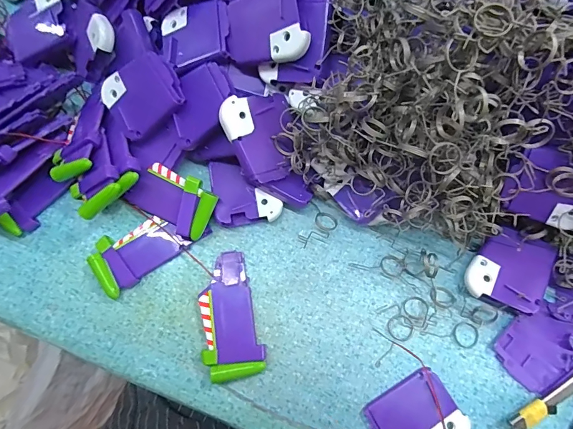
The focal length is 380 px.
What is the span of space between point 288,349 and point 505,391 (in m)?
0.157

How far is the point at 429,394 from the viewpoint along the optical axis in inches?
10.24

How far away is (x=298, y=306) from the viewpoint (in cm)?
29.0

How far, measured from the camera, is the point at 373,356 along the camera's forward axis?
27.6 cm

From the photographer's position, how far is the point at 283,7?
0.254m

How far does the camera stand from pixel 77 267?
1.023 ft

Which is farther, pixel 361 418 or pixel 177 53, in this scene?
pixel 177 53

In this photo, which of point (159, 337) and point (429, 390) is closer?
point (429, 390)

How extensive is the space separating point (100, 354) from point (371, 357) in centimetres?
20.0

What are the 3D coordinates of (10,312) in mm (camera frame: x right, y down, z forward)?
(-208, 74, 307)

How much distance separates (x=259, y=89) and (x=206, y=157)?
6.8cm

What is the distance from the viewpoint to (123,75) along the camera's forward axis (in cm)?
29.9

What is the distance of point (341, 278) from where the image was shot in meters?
0.292

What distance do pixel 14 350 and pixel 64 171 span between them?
0.524 metres

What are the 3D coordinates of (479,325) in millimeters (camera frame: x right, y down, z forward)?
(144, 83, 273)

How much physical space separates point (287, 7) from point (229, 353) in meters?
0.242

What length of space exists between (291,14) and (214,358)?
0.795 ft

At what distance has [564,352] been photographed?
0.260 metres

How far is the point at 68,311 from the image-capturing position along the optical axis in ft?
0.995

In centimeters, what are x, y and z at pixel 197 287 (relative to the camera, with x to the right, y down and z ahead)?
(-6.7, 5.7, 30.0)
